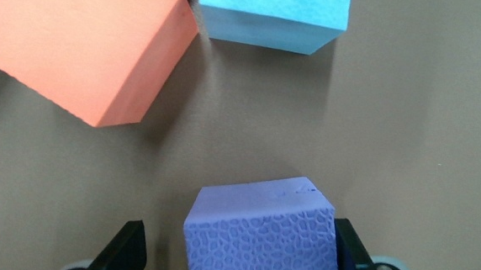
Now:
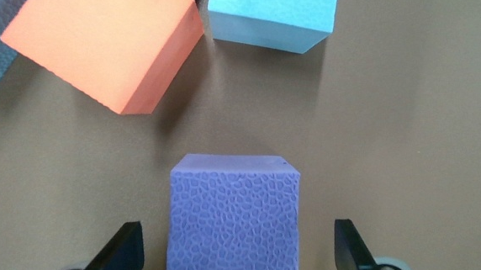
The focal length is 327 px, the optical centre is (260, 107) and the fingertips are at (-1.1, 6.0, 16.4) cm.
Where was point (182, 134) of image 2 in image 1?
[174, 145]
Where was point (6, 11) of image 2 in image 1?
out of view
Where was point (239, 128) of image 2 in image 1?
[238, 138]
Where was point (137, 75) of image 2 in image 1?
[116, 81]
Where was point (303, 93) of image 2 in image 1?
[310, 99]
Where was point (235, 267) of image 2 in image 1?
out of view
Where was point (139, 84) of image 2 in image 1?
[118, 92]
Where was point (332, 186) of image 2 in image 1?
[344, 202]
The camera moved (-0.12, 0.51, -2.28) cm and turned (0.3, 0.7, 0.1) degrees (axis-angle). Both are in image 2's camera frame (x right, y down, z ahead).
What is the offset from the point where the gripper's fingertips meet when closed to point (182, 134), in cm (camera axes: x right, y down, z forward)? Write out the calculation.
In image 1: (174, 145)
Lens distortion: small
Corrected for the turn = (174, 145) rotated by (-0.3, -0.7, -0.1) degrees = (170, 147)
Shift in y = 147 - 134 = 13 px
Pixels from centre = 147 - 107 = 40 px
Depth = (focal length * move down - pixels from centre * move ahead) / shift = (327 * 0.51 - 40 * (-2.28)) / 13 = (166.77 - (-91.2)) / 13 = 257.97 / 13 = 19.8 cm
Right of the camera = (x - centre x) * depth / focal length = (182 - 260) * 19.8 / 327 = -4.7 cm
Down from the camera = (y - centre y) * depth / focal length = (134 - 107) * 19.8 / 327 = 1.6 cm
From the fingertips = (right, down, depth) - fingertips = (-4.7, 1.6, 19.8) - (-1.1, 6.0, 16.4) = (-3.6, -4.4, 3.4) cm
Between the fingers? no
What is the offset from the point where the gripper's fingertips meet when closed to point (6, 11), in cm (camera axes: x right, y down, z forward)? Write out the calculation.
In image 1: out of view, so can't triangulate
Estimated depth ~ 16.6 cm
Right of the camera ~ -13.1 cm
Down from the camera ~ -4.9 cm
From the fingertips = (right, down, depth) - fingertips = (-13.1, -4.9, 16.6) - (-1.1, 6.0, 16.4) = (-12.0, -10.9, 0.2) cm
Between the fingers? no
